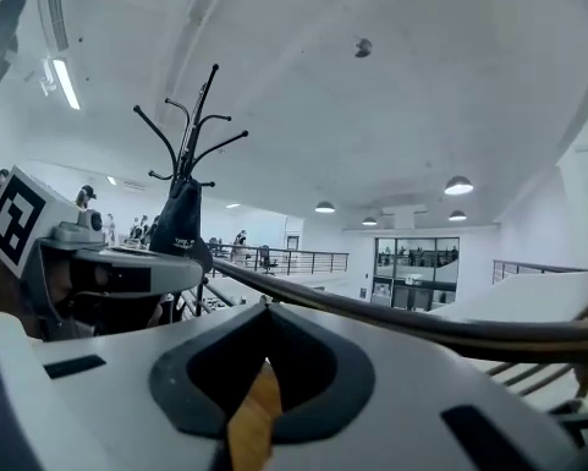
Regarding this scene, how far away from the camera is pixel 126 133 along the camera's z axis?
2.670 meters

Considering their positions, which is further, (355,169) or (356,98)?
(355,169)

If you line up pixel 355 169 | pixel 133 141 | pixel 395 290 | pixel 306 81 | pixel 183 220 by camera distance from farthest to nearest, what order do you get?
pixel 395 290 → pixel 355 169 → pixel 133 141 → pixel 306 81 → pixel 183 220

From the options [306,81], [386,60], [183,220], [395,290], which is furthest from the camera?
[395,290]

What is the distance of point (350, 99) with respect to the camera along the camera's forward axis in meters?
2.617

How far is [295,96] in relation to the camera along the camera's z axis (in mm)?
2624

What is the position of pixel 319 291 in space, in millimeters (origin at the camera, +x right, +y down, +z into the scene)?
(85, 184, 601)

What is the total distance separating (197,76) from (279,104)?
1.515m

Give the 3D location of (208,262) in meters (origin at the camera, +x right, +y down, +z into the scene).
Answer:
(-0.276, 0.093, 0.560)

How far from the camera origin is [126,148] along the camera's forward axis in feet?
9.107

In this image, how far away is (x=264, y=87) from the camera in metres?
2.431

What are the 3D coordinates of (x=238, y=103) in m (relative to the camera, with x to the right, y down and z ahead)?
(-0.969, -2.445, 2.786)

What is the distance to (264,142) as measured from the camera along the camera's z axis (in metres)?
4.104

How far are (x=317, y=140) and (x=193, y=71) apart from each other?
113.47 inches

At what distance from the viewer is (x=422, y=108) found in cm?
247.6

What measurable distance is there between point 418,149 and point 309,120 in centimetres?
265.3

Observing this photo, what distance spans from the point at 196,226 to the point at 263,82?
3.033 metres

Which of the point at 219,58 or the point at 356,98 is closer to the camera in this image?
the point at 219,58

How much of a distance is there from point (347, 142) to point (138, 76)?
4326 millimetres

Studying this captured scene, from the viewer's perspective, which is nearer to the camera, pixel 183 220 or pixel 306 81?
pixel 183 220

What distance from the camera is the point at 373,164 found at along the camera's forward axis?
468.4 cm

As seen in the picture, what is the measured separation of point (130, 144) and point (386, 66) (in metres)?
5.107

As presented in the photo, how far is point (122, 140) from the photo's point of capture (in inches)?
104.86
